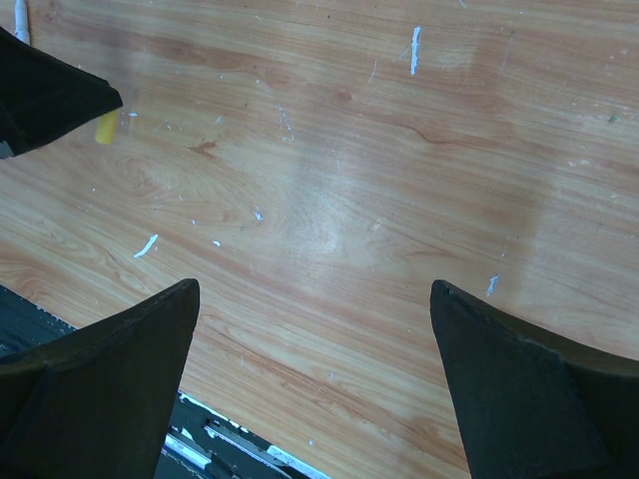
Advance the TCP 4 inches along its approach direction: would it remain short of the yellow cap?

Yep.

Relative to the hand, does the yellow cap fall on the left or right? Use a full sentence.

The side of the gripper that the yellow cap is on is the left.

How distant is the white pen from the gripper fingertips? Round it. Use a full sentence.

The white pen lies roughly 15 inches from the fingertips.

